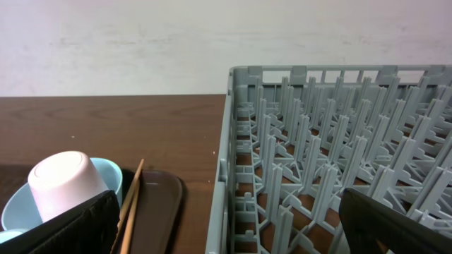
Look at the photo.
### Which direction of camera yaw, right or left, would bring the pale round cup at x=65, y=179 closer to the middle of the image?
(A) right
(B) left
B

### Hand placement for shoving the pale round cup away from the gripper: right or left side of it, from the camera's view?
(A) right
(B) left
A

